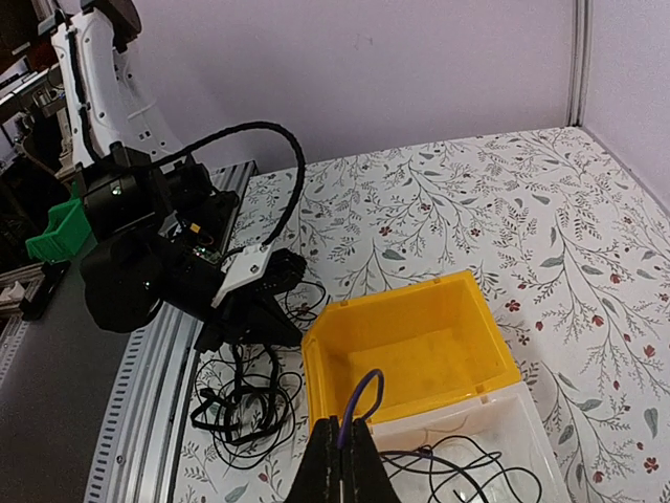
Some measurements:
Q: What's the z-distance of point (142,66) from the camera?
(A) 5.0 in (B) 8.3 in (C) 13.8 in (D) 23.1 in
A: D
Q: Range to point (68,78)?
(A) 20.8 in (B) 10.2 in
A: B
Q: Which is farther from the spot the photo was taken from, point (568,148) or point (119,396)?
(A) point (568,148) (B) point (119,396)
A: A
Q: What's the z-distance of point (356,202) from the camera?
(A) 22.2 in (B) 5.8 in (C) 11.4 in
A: A
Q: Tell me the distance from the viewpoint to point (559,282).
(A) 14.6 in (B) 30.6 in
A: A
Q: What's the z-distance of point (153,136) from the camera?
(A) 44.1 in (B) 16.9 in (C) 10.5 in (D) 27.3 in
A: B
